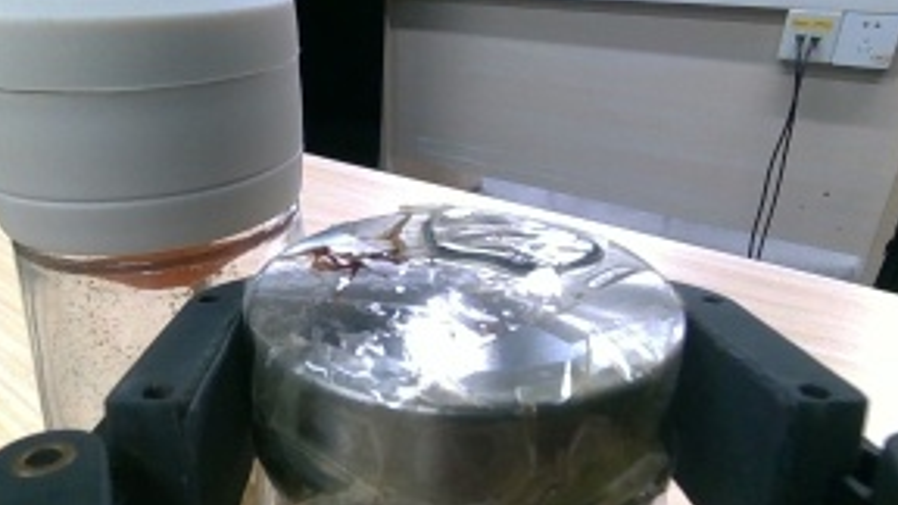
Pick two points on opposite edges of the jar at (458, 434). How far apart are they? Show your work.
Real size: about 4.8 cm
Edges: (257, 434), (662, 434)
Size in the image = 662 - 257 = 405 px
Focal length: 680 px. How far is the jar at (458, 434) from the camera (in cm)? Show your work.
Distance from the camera = focal length * real size / size in the image = 680 * 4.8 / 405 = 8.1 cm
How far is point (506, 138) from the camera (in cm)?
166.6
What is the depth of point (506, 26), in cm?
155.2
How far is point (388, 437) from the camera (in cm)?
6.9
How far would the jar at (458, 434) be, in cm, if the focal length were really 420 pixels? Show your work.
Distance from the camera = focal length * real size / size in the image = 420 * 4.8 / 405 = 5.0 cm
